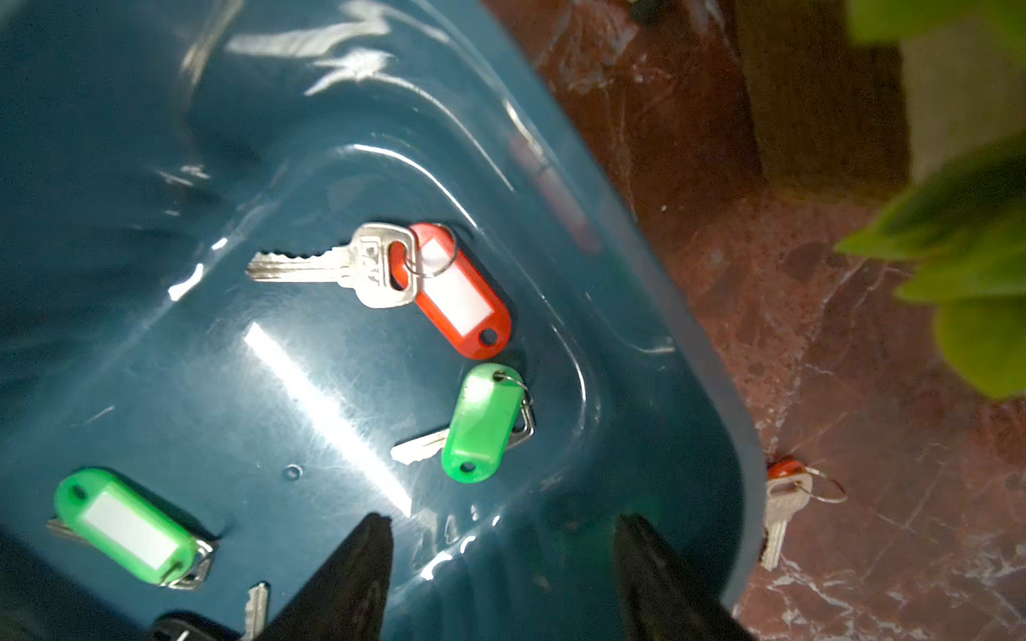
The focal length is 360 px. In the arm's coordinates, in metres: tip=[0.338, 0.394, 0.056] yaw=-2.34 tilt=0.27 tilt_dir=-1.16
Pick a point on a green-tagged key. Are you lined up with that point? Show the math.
Green-tagged key: at (484, 421)
Where the gripper would land: (494, 454)
Gap right in the picture ≈ -0.003 m
Gap up in the picture ≈ 0.011 m
Picture right, in the arm's axes = (cos(yaw), sin(yaw)) = (cos(-2.34), sin(-2.34)) = (-0.696, -0.718)
Picture up, in the arm's axes = (-sin(yaw), cos(yaw)) = (0.718, -0.696)
Move = gap right × picture right + gap up × picture up = -0.003 × (-0.696, -0.718) + 0.011 × (0.718, -0.696) = (0.010, -0.006) m
Goal = tip + move = (0.338, 0.394) + (0.010, -0.006) = (0.348, 0.388) m
Distance to move = √(0.010² + (-0.006)²) = 0.012 m
Lined up (within 0.02 m)? 0.012 < 0.02, so yes
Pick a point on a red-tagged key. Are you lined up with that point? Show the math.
Red-tagged key: at (461, 288)
Where the gripper would land: (494, 454)
Gap right in the picture ≈ -0.010 m
Gap up in the picture ≈ 0.055 m
Picture right, in the arm's axes = (cos(yaw), sin(yaw)) = (cos(-2.34), sin(-2.34)) = (-0.696, -0.718)
Picture up, in the arm's axes = (-sin(yaw), cos(yaw)) = (0.718, -0.696)
Move = gap right × picture right + gap up × picture up = -0.010 × (-0.696, -0.718) + 0.055 × (0.718, -0.696) = (0.046, -0.031) m
Goal = tip + move = (0.338, 0.394) + (0.046, -0.031) = (0.384, 0.363) m
Distance to move = √(0.046² + (-0.031)²) = 0.055 m
Lined up (within 0.02 m)? 0.055 ≥ 0.02, so no
